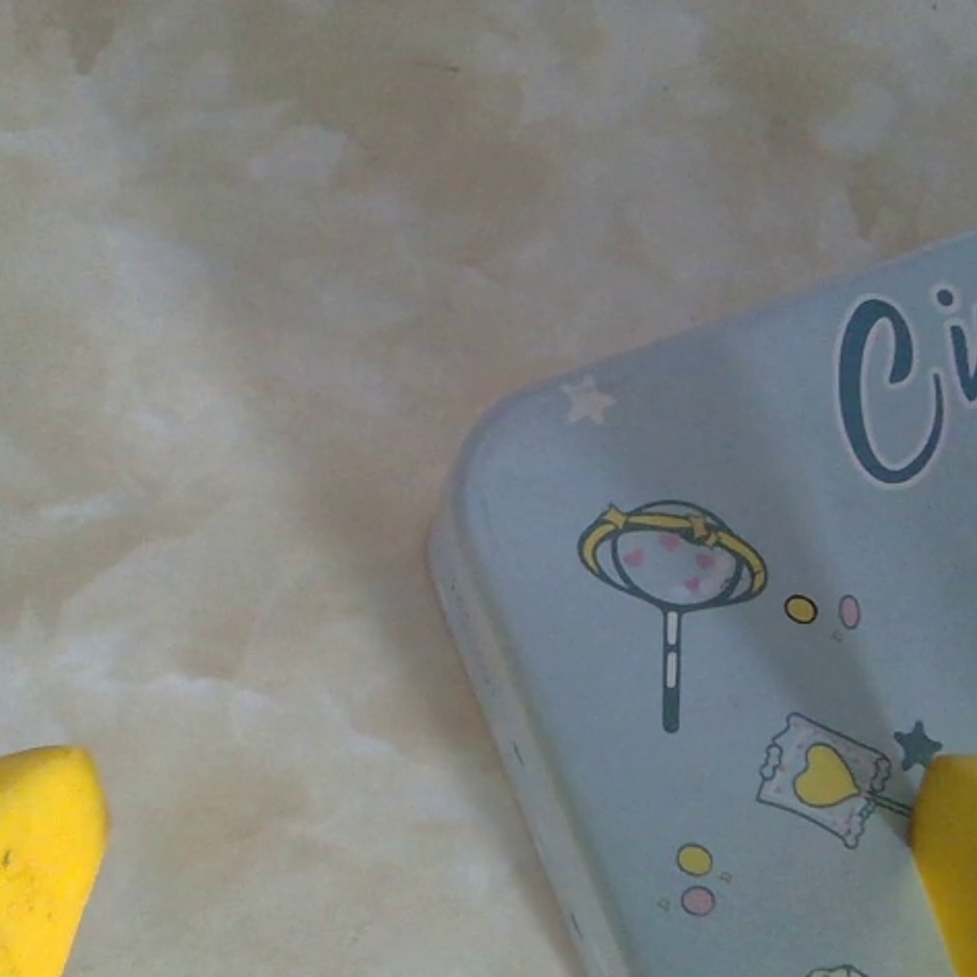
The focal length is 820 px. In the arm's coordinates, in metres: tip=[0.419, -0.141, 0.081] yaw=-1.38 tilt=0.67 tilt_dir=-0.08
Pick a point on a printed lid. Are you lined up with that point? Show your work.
Printed lid: pixel (845, 616)
Where the gripper would land if lowered vertically: (507, 795)
Offset right in the image ~ 0.039 m
Offset up in the image ~ 0.020 m
Image right, in the arm's axes = (cos(yaw), sin(yaw)) = (cos(-1.38), sin(-1.38)) = (0.190, -0.982)
Image up, in the arm's axes = (-sin(yaw), cos(yaw)) = (0.982, 0.190)
Move = offset right * image right + offset up * image up = 0.039 * (0.190, -0.982) + 0.020 * (0.982, 0.190) = (0.027, -0.034) m
Goal = tip + move = (0.419, -0.141) + (0.027, -0.034) = (0.446, -0.175) m
Distance to move = sqrt(0.027**2 + (-0.034)**2) = 0.043 m
Lined up (within 0.02 m)? 0.043 >= 0.02, so no
